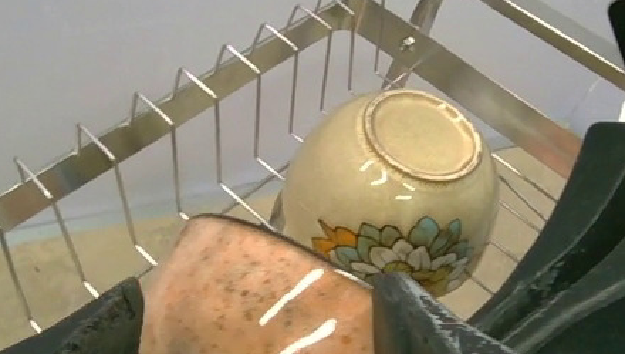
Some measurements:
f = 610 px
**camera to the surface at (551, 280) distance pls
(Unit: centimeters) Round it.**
Around 18 cm.

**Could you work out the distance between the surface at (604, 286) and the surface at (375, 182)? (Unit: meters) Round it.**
Around 0.12 m.

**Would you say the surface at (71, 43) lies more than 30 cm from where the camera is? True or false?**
True.

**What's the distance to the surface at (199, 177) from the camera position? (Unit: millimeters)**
Around 712 mm.

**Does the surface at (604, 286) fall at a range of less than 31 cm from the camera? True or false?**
True.

